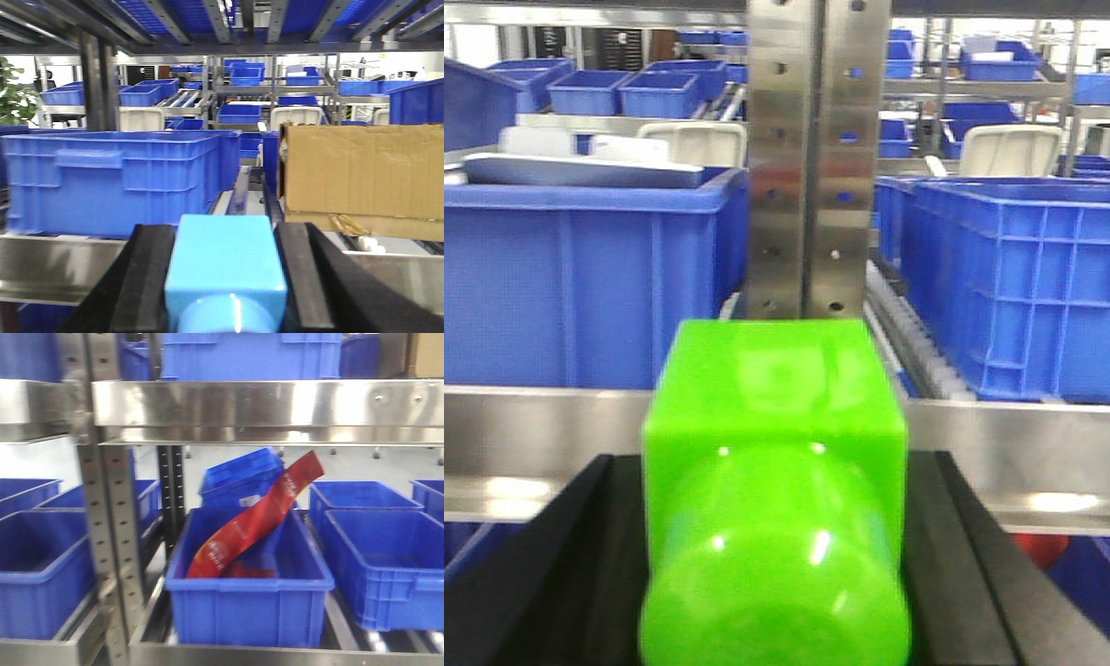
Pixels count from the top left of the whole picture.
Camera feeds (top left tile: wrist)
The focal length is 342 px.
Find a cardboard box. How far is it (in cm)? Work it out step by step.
Location: (361, 177)
Endpoints: (360, 234), (361, 127)
Apparent span = √((361 − 360)² + (234 − 127)²) = 107 px
Real span ≈ 18.6 cm
Depth = focal length × real span ÷ apparent span = 342 × 18.6 ÷ 107 = 59.5 cm
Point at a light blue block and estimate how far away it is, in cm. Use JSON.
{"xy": [226, 268], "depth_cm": 8.8}
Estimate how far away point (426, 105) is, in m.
0.866
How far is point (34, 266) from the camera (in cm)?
52.9
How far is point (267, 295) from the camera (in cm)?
8.2
